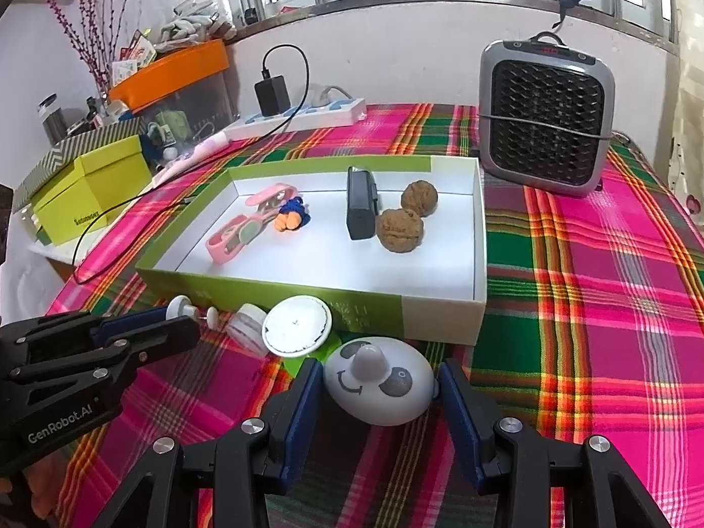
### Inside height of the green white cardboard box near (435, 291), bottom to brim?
3 centimeters

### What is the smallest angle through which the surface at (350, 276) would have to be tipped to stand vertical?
88 deg

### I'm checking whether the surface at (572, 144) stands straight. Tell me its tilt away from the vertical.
4 deg

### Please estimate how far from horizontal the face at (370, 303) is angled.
85 deg

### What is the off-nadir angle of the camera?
48 deg

